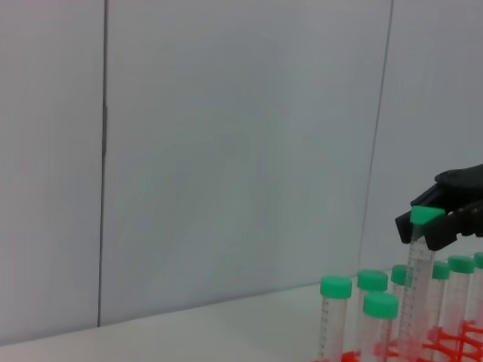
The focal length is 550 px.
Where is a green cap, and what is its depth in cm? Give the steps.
Location: (380, 305)
Opposite edges: (379, 317), (382, 293)
Span in the image = sqrt((382 - 379)**2 + (317 - 293)**2) = 24 px
Actual span ~ 1.6 cm
Depth = focal length * actual span / span in the image = 550 * 1.6 / 24 = 36.7 cm
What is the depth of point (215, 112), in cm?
59.2
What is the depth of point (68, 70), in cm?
49.5
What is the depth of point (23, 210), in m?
0.50
